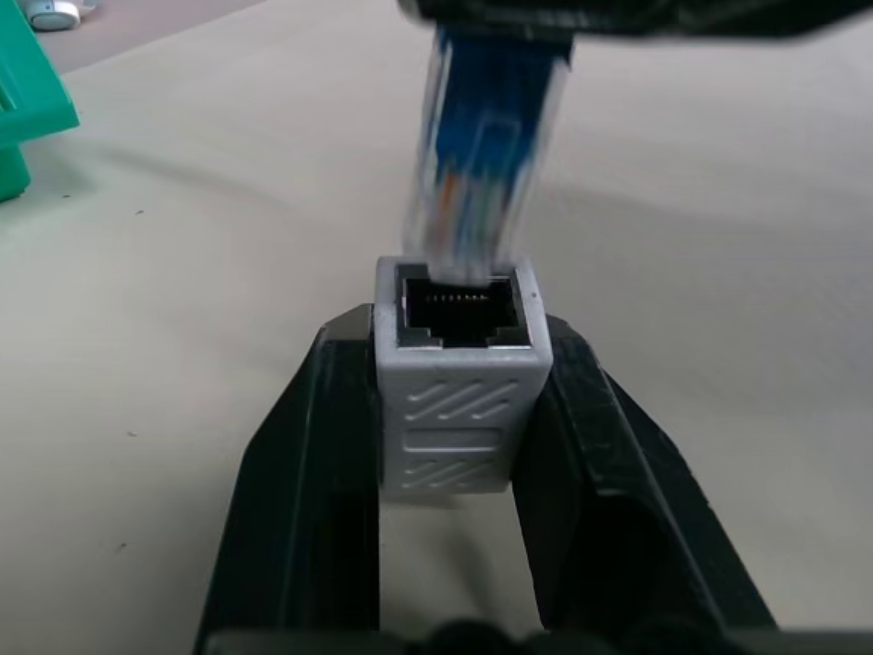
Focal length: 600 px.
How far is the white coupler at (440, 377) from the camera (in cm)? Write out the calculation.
Physical size ≈ 2.0 cm
Opposite edges: (376, 380), (548, 372)
Size in pixels = √((548 - 376)² + (380 - 372)²) = 172 px
Depth = focal length × physical size / size in pixels = 600 × 2.0 / 172 = 7.0 cm
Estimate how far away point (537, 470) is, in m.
0.072
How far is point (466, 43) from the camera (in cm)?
5.7
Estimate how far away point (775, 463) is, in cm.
10.2
